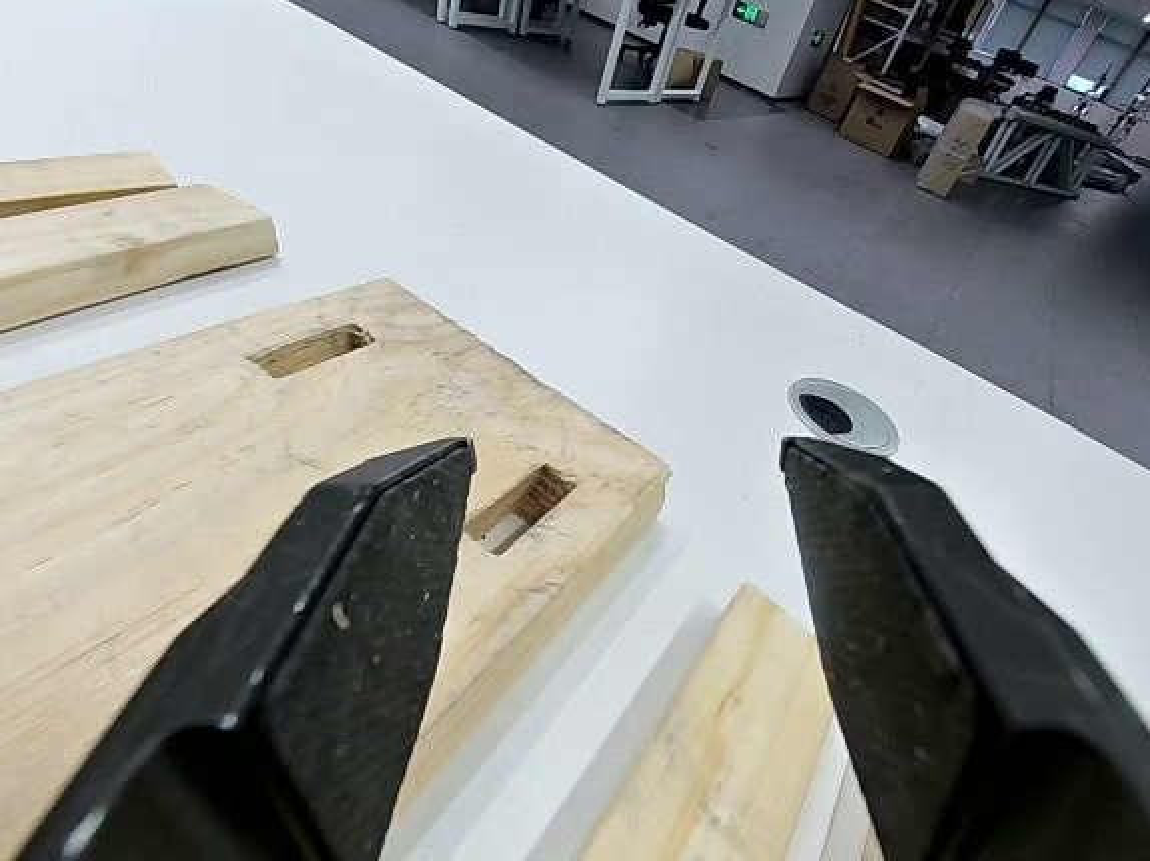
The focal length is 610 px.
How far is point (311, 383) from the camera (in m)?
0.184
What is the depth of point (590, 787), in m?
0.148
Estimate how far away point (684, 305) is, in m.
0.351
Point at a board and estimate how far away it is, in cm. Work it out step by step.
Pixel: (714, 789)
Edge pixels: (664, 719), (803, 802)
Apparent size = √((803 - 664)² + (802 - 719)²) = 162 px
Physical size ≈ 3.6 cm
Depth = focal length × physical size / apparent size = 610 × 3.6 / 162 = 13.6 cm
